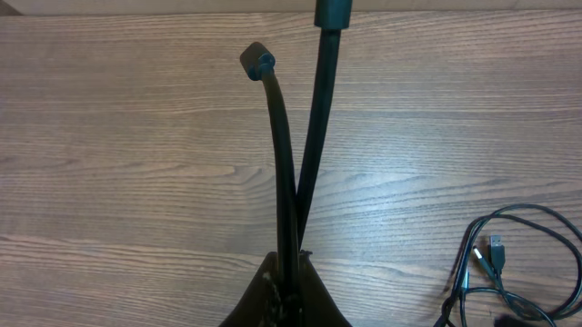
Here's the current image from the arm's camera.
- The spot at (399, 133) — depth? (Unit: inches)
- 16.6 in.
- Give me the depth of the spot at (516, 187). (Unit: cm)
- 39.3 cm.
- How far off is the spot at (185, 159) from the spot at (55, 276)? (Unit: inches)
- 10.1 in.
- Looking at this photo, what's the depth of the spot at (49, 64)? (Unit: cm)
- 49.8 cm.
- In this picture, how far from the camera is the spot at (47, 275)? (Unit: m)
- 0.432 m.
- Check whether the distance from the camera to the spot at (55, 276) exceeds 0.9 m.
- No.
